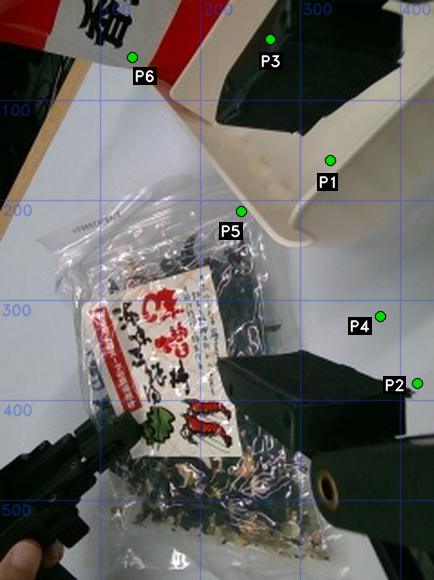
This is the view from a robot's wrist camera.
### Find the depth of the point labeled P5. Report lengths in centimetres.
About 27.4 centimeters

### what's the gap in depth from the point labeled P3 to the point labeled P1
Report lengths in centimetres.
About 16.0 centimeters

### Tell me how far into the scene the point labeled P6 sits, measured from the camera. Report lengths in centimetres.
About 23.9 centimeters

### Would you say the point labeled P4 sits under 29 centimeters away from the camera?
Yes

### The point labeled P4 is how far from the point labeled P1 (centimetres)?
About 9.6 centimeters

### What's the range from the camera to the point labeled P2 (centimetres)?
About 20.3 centimeters

